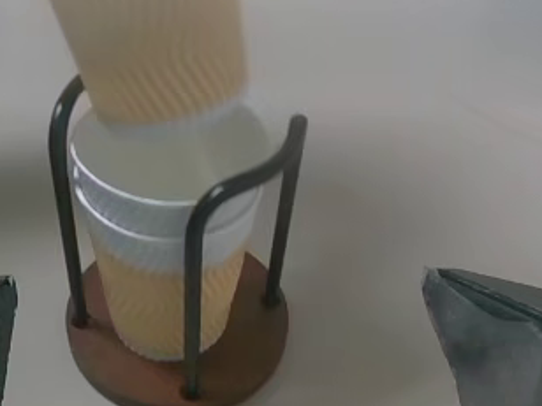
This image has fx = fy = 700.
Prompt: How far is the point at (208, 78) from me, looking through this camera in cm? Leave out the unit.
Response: 22.1

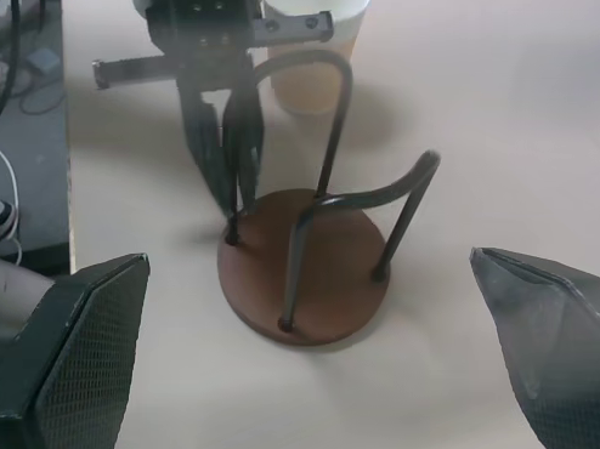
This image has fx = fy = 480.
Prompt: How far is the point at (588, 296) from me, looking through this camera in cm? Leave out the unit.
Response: 7.3

